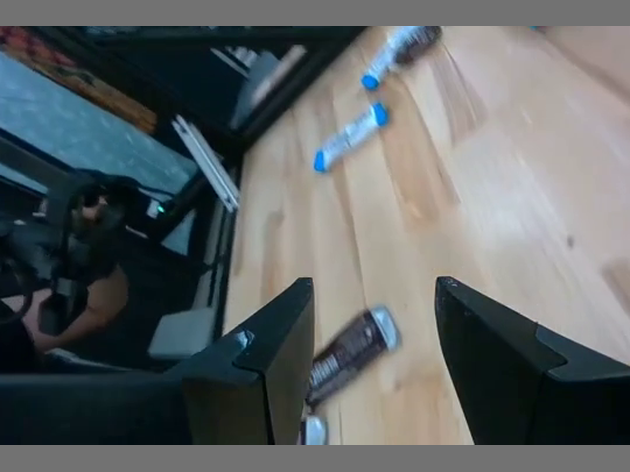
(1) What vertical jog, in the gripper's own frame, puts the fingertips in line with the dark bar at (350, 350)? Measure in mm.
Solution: down 98
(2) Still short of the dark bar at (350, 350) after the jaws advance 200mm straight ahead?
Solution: no
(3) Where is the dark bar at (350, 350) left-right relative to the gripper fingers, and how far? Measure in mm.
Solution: left 9
